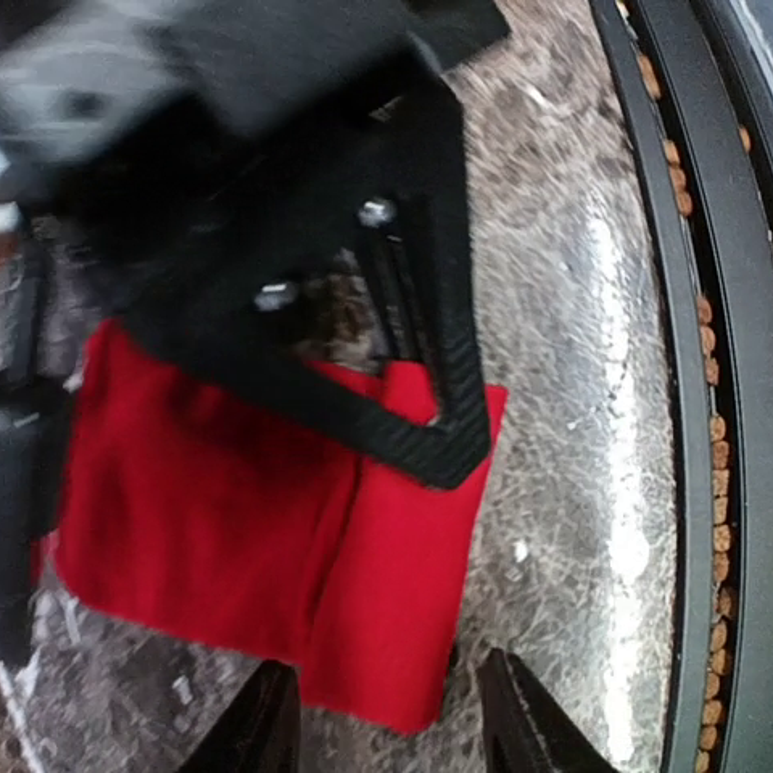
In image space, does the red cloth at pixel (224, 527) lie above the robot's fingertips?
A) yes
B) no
A)
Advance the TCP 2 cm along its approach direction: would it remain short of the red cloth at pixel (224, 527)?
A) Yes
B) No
A)
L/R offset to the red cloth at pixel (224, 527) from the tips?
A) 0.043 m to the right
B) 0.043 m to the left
B)
